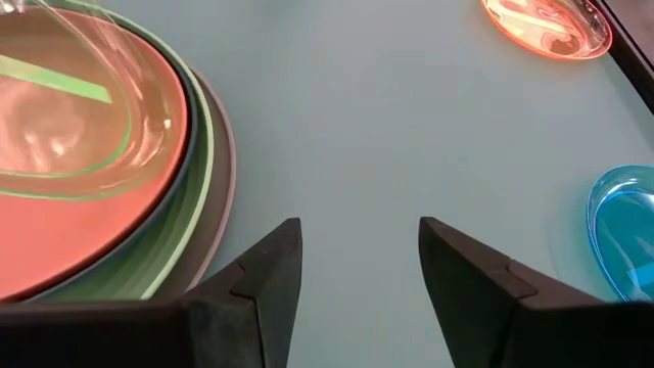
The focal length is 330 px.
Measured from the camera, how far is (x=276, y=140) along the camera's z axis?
240mm

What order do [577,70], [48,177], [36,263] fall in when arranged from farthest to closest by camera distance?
[577,70], [48,177], [36,263]

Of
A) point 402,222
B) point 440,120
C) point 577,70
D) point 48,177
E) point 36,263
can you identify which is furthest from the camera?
point 577,70

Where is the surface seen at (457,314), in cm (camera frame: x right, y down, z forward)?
(3.2, 3.2, 8.1)

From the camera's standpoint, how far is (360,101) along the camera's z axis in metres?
0.27

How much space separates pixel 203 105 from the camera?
0.636 feet

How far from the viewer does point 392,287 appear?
8.09 inches

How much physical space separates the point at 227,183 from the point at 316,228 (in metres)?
0.06

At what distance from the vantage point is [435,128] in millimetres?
273

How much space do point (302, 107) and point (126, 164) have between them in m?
0.13

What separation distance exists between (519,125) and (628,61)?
18.5 centimetres

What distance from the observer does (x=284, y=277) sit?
7.9 cm

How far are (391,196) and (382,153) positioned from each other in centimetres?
3.6

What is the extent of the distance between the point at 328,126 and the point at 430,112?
0.299ft

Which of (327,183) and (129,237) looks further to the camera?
(327,183)

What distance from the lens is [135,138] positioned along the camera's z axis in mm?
188

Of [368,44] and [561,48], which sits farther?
[561,48]

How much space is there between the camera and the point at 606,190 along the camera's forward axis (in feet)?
0.86

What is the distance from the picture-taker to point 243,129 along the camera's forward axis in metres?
0.24

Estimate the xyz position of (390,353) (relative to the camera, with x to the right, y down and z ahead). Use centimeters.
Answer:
(3.6, 9.5, 18.8)

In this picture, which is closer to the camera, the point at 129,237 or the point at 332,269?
the point at 129,237

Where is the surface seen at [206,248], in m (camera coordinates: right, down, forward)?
(-0.064, 0.034, 0.178)

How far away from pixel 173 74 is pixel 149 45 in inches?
1.16
